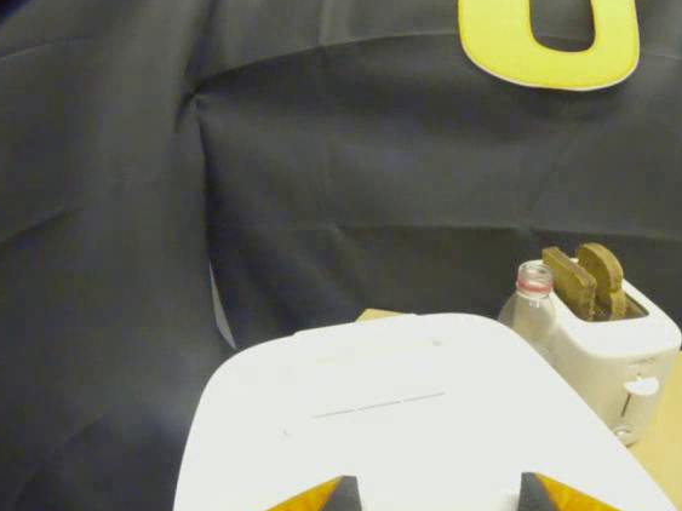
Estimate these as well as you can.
**Question:** Give me the direct distance from the point at (417, 286) to the point at (491, 144). Give it in inches. Number only.
**Answer:** 9.7

**Question:** Calculate the distance from the point at (223, 260) to the point at (594, 225). Give it in inches. Number only.
**Answer:** 23.2

**Question:** Is the point at (594, 225) more distant from the camera than 10 inches? (yes/no)
**Answer:** yes

**Question:** Can you tell how far the point at (223, 260) is from the camera, in inches? Number only.
**Answer:** 26.6

**Question:** Compare the depth of the point at (491, 144) and the point at (152, 177); which is closer to the camera?
**Answer:** point at (491, 144)

**Question:** Hey, which is nearer the camera, the point at (640, 145) or the point at (417, 286)?
**Answer:** point at (640, 145)

